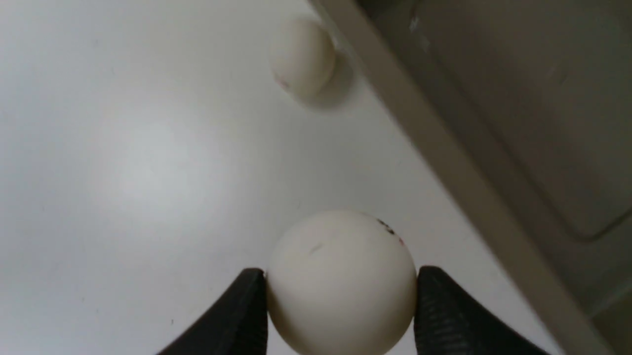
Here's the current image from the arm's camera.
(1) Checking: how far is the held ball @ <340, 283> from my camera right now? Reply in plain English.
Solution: Around 4.2 inches.
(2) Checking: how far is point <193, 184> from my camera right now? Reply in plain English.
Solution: Around 11.1 inches.
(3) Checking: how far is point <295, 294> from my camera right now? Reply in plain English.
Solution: Around 4.2 inches.
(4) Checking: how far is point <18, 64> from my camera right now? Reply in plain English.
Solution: Around 11.9 inches.
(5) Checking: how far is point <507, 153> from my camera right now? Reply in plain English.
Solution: Around 10.5 inches.
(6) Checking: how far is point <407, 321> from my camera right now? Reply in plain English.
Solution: Around 4.3 inches.
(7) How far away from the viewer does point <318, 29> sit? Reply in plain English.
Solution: The camera is 9.8 inches from point <318, 29>.
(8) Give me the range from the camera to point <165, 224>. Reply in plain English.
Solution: It's about 11.0 inches away.
